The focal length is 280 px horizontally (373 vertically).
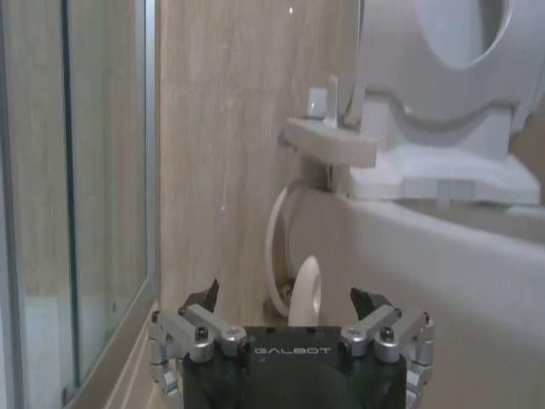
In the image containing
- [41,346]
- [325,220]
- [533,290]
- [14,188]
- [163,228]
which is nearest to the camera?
[533,290]

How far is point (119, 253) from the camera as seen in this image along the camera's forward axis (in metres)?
0.613

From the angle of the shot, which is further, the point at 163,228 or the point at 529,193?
the point at 163,228

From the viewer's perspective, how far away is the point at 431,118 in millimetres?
514

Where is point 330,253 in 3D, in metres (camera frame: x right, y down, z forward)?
(0.093, 0.056, 0.449)

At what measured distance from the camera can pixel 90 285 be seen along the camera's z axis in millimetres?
474

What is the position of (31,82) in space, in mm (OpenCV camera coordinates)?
(-257, -100, 295)

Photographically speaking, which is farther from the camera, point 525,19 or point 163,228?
point 163,228

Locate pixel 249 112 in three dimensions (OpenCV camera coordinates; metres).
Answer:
(-0.066, -0.198, 0.773)

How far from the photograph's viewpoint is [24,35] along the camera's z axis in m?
0.283

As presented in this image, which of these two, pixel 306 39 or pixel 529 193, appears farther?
pixel 306 39

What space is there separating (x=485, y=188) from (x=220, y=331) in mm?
567

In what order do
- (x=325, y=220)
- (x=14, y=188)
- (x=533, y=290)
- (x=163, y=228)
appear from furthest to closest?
(x=163, y=228) > (x=325, y=220) > (x=14, y=188) > (x=533, y=290)

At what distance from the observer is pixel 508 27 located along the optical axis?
1.662 feet

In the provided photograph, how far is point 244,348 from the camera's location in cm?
12.0

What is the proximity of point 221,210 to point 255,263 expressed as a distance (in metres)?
0.151

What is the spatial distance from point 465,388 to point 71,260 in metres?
0.521

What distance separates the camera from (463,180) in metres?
0.496

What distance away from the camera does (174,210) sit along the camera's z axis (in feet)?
2.434

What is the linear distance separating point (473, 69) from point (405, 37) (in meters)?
0.142

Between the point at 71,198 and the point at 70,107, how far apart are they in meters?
0.096

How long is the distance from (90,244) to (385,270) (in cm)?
47.0

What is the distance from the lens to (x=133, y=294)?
656mm
